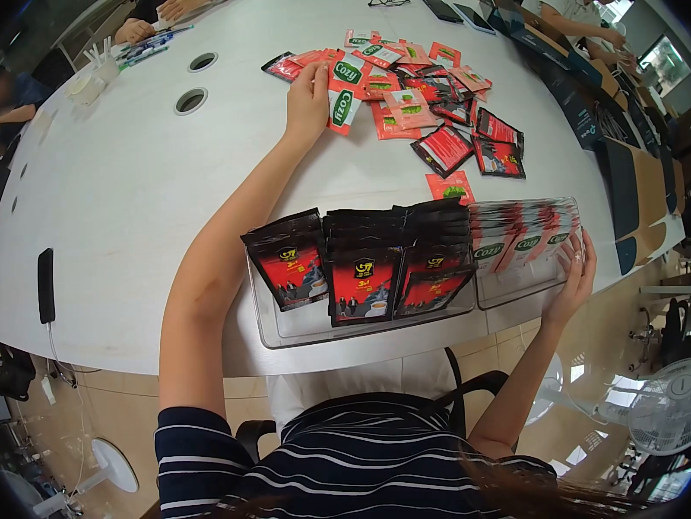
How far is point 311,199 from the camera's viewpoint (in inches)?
12.11

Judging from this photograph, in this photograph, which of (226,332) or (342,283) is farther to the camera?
(226,332)

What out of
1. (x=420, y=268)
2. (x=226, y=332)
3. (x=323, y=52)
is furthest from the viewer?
(x=323, y=52)

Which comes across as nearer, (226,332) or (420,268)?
(420,268)

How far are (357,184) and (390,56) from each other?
0.879 ft

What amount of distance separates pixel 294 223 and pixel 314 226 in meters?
0.017

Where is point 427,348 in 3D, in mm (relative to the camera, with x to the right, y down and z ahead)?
(98, 107, 295)

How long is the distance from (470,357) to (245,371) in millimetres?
1020

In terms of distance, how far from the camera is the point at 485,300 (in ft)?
0.994

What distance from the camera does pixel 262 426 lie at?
45.3cm

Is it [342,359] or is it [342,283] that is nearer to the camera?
[342,283]

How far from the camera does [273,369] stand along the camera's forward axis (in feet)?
0.919

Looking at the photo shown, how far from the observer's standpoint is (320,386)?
448mm

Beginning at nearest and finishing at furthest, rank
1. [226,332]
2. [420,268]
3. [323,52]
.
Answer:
[420,268] < [226,332] < [323,52]

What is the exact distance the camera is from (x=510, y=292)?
306mm

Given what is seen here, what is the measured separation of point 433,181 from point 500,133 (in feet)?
0.589

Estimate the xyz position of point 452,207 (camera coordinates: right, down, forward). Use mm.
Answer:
(96, -47, 222)

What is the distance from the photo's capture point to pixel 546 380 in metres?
0.980

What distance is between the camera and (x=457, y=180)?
326 mm

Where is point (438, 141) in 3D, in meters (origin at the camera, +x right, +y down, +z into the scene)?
(0.132, -0.167, 0.333)

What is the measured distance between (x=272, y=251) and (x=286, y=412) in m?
0.366

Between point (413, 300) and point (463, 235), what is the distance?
7.8cm

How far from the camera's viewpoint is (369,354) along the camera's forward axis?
0.958 ft
